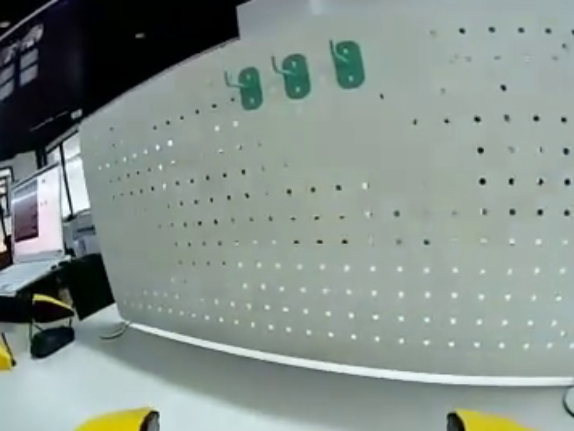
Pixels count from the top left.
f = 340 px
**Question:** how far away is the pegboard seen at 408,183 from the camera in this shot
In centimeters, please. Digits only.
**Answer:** 28.0

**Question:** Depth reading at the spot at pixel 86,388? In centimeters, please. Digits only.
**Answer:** 36.4

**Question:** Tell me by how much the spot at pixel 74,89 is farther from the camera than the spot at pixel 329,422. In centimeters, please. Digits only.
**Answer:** 32.5

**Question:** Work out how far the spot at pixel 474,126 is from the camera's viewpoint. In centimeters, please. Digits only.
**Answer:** 24.2

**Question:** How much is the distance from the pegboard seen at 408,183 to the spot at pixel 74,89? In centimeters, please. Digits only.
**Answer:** 69.4

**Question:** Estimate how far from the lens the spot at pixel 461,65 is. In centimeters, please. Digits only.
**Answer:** 23.5

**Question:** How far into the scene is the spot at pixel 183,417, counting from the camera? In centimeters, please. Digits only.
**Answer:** 30.6

